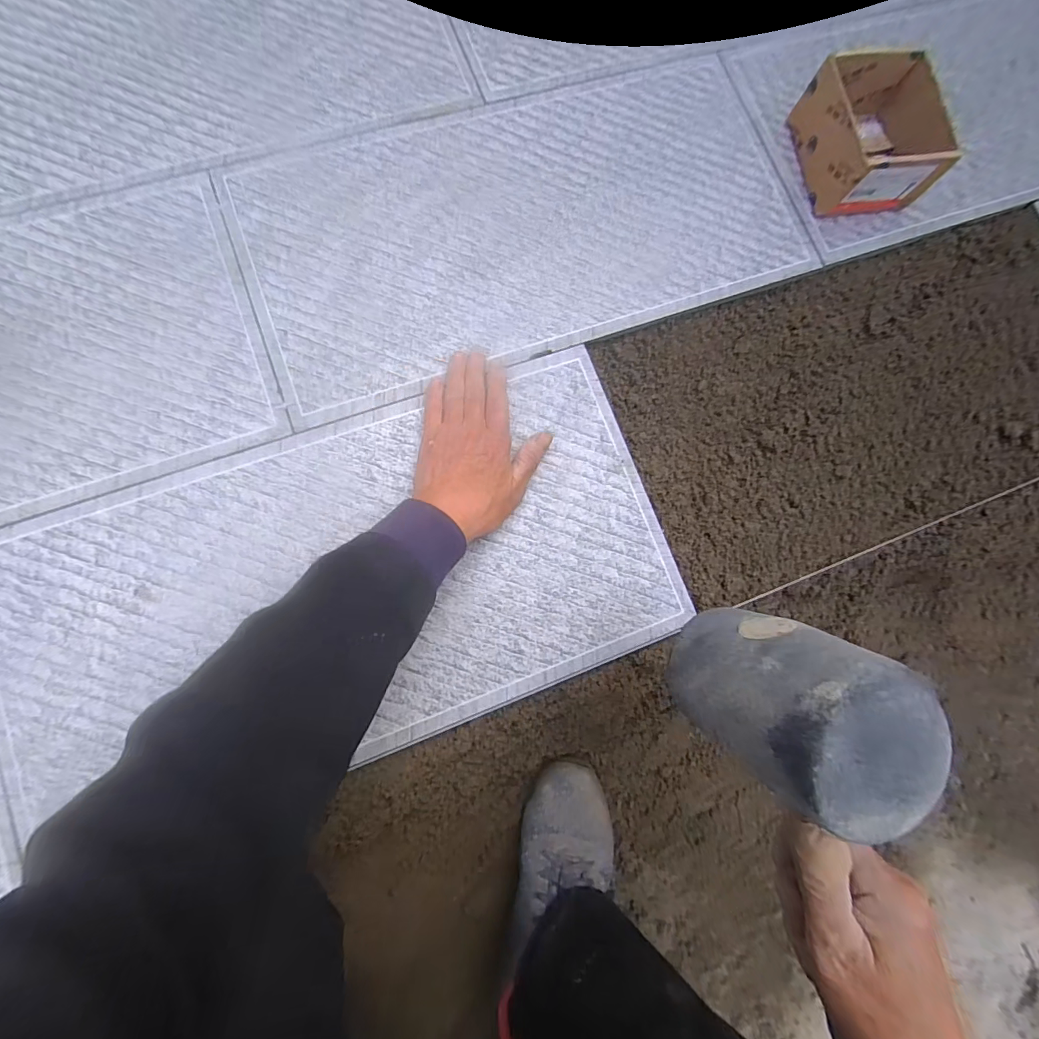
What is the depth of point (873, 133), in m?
0.485
